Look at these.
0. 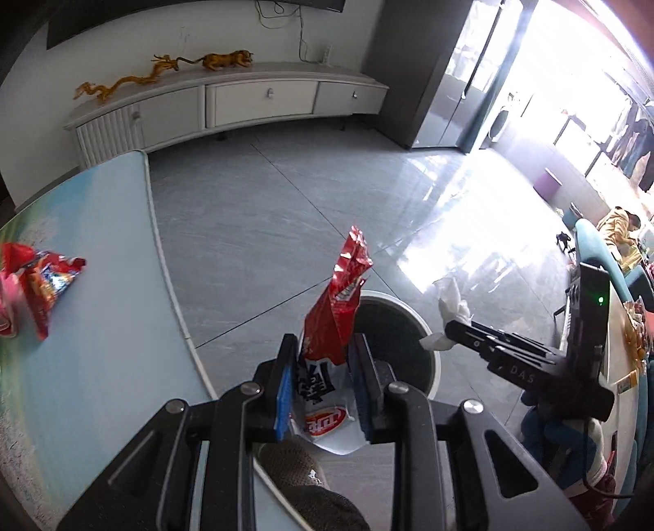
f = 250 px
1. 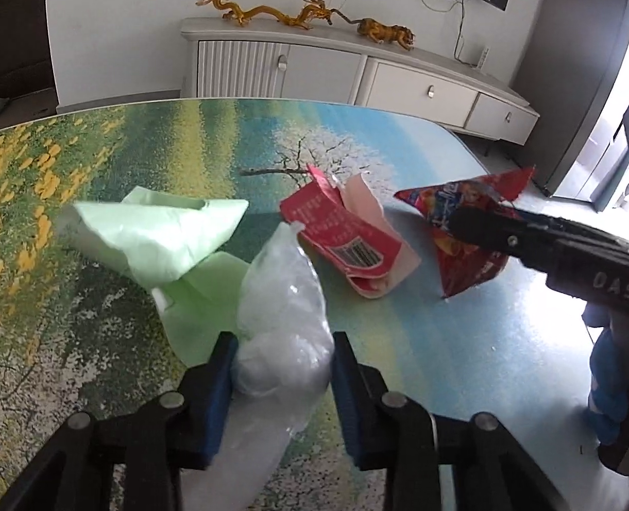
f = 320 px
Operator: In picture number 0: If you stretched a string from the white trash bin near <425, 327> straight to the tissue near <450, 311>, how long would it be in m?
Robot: That's roughly 0.228 m.
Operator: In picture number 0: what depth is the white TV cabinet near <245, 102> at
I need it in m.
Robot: Its depth is about 0.935 m.
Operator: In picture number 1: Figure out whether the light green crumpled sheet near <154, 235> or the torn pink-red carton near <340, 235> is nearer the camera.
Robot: The light green crumpled sheet is closest.
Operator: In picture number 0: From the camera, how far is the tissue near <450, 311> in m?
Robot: Roughly 0.218 m from the viewpoint.
